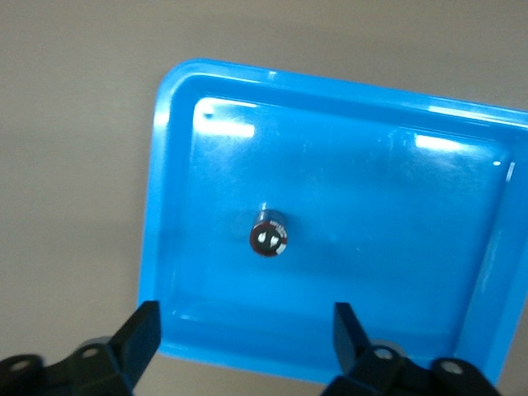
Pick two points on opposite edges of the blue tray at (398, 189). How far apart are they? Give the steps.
Real size ≈ 26.2 cm
Opposite edges: (314, 381), (358, 84)
Apparent size = √((358 − 314)² + (381 − 84)²) = 300 px
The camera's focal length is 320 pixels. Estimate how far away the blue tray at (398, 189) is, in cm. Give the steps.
Depth = focal length × real size / apparent size = 320 × 26.2 / 300 = 27.9 cm
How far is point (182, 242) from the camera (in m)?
0.304
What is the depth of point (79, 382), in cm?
8.8
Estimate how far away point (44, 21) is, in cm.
27.7
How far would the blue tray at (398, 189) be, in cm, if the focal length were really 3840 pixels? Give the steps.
Depth = focal length × real size / apparent size = 3840 × 26.2 / 300 = 335.4 cm
